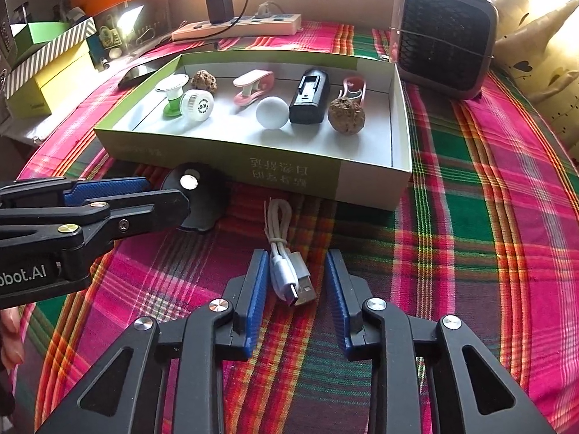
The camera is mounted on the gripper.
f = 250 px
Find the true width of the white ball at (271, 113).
2.6 cm
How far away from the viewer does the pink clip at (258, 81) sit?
21.6 cm
